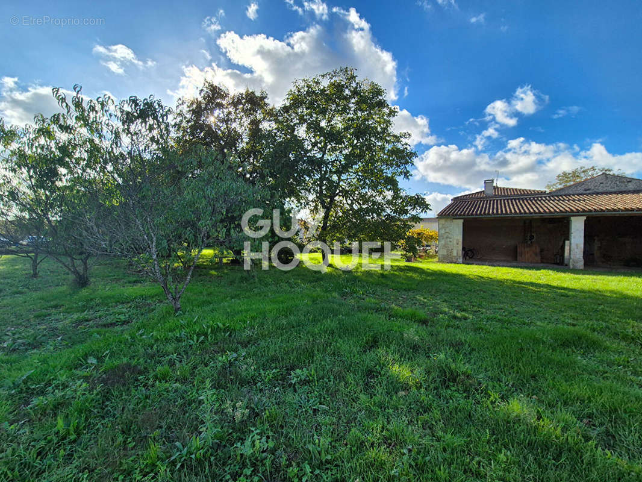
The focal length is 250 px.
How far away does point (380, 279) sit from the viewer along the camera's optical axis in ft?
28.4

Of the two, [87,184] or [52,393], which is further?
[87,184]

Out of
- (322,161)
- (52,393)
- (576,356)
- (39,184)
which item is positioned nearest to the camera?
(52,393)

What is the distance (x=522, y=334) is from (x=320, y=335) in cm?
307

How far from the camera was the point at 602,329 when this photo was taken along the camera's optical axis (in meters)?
4.24

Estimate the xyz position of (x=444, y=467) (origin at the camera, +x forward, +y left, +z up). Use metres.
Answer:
(1.70, -0.84, -1.55)

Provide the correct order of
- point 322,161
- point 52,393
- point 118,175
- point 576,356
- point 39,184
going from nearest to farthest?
1. point 52,393
2. point 576,356
3. point 118,175
4. point 39,184
5. point 322,161

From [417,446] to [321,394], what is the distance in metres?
0.97

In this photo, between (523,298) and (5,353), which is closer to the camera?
(5,353)

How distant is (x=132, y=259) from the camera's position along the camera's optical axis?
5.00 metres

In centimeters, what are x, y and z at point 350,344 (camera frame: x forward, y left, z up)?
(354, -42, -146)

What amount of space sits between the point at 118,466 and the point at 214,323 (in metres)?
2.45

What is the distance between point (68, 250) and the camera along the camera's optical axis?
7.46 metres

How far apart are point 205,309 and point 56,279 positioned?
8.61 m

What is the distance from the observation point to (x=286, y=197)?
10.3m

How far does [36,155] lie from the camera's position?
6.06 meters

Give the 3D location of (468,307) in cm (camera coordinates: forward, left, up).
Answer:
(565, -333, -151)

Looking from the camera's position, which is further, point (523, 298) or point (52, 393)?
point (523, 298)

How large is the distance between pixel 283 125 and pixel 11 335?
9728 mm

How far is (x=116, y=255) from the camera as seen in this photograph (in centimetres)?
506

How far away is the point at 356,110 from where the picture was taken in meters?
11.2

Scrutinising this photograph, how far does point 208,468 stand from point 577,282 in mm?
11832

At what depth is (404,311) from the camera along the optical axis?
4.98m
